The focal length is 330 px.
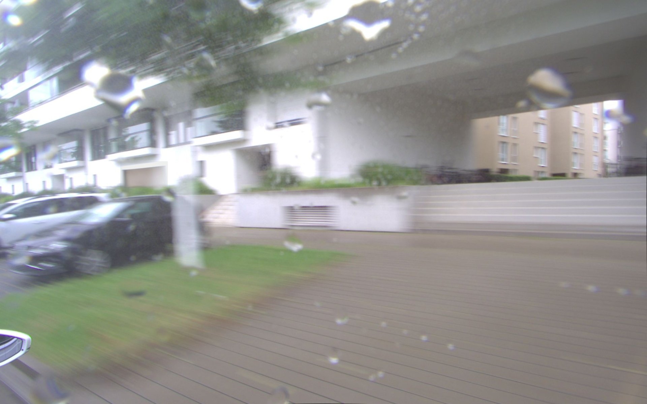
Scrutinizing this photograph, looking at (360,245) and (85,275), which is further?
(360,245)

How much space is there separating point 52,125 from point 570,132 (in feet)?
195

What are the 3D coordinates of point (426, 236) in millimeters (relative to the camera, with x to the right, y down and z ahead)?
(2831, 745, 9112)

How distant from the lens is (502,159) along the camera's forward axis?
3643cm

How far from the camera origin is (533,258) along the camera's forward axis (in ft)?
19.2

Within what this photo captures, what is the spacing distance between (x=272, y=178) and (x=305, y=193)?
222 cm

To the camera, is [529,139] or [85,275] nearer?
[85,275]

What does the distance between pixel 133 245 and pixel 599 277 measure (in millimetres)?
8280

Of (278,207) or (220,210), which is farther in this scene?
(220,210)

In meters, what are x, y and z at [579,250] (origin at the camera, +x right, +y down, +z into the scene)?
(4.90, 0.78, 6.36)

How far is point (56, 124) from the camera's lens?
883 inches

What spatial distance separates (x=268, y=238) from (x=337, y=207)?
240 cm

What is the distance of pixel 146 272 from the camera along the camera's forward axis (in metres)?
5.91

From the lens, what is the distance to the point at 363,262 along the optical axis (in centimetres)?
638

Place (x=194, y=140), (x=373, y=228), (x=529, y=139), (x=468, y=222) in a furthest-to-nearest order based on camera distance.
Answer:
(x=529, y=139)
(x=194, y=140)
(x=373, y=228)
(x=468, y=222)

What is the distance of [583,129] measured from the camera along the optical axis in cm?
4997

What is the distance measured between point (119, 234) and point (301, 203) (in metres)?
5.81

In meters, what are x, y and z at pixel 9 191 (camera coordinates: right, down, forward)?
(-33.09, -1.70, 34.83)

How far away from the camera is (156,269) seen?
6.21 m

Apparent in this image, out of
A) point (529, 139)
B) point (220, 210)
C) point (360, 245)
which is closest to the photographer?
point (360, 245)

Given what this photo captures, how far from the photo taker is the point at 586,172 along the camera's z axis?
167 feet

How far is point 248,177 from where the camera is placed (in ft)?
57.9

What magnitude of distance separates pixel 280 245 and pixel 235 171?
9.23 m
